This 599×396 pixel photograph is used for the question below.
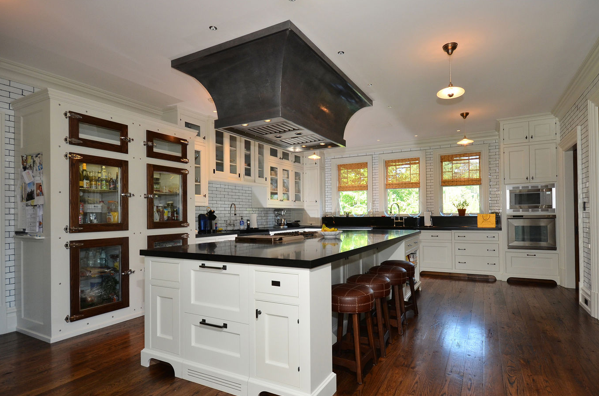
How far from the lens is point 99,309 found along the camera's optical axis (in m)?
3.58

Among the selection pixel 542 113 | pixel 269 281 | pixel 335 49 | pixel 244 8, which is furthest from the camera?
pixel 542 113

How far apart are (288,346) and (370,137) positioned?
18.2 ft

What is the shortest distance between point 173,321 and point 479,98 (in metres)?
4.66

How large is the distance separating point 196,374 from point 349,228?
555 centimetres

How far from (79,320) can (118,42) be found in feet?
8.87

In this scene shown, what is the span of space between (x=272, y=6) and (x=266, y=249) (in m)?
1.87

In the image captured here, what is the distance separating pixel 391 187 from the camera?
7509 mm

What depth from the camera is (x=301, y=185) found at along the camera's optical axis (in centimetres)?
791

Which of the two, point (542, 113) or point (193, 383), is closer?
point (193, 383)

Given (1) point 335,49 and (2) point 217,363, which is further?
(1) point 335,49

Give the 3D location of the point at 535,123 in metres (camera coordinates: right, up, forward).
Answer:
(3.94, 1.24, 5.50)

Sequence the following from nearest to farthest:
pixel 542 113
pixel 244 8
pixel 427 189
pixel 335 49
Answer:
1. pixel 244 8
2. pixel 335 49
3. pixel 542 113
4. pixel 427 189

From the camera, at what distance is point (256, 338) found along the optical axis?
6.92 ft

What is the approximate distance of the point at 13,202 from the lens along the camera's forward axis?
367cm

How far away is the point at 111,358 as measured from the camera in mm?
2776

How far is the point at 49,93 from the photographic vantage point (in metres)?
3.32

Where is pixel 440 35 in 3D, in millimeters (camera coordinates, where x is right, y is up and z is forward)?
(1285, 1466, 3067)

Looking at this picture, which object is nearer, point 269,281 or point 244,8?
point 269,281

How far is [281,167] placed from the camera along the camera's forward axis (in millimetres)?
7063

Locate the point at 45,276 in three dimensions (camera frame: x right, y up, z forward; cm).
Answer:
(-243, -76, 333)

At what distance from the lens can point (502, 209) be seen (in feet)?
19.1

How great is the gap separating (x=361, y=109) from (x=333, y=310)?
132 inches
